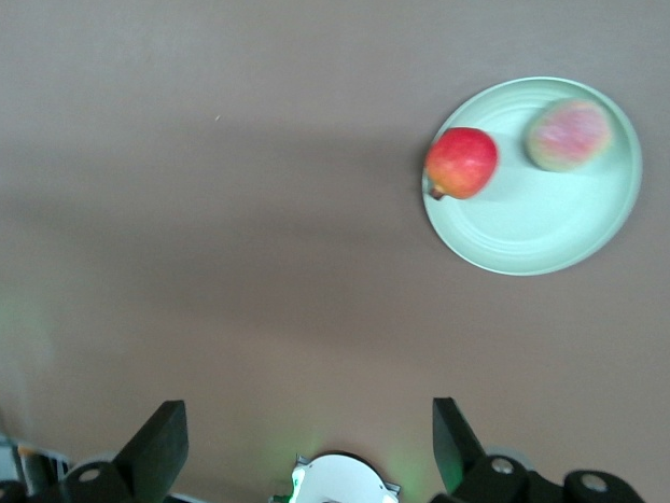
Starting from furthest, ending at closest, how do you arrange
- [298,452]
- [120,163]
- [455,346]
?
[298,452], [120,163], [455,346]

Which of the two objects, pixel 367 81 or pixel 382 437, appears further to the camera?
pixel 382 437

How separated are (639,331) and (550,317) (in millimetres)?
103

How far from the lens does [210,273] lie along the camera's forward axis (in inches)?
25.82

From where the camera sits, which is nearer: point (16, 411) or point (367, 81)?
point (367, 81)

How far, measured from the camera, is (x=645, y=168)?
0.46 metres

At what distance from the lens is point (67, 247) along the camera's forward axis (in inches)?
28.26

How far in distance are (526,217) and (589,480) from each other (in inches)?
17.84

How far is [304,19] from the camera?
1.638 feet

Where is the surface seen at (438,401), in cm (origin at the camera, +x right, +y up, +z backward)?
(3.6, -5.2, -14.2)

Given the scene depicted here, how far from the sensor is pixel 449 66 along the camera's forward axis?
1.562ft

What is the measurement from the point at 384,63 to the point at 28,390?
3.152 feet

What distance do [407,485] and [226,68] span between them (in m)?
0.70

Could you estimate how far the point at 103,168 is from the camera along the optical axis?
0.64 meters

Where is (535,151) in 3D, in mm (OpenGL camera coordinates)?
(213, 106, -438)

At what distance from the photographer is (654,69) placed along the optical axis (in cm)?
42.8

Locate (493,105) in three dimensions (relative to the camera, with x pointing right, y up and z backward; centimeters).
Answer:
(18.0, 16.6, -46.9)

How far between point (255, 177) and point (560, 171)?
38.6 cm

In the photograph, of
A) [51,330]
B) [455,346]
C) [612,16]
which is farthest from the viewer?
[51,330]

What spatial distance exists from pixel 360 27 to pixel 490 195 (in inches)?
9.93

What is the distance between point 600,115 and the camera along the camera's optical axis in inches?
16.20

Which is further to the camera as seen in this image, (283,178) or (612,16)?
(283,178)

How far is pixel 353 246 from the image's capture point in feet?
1.90
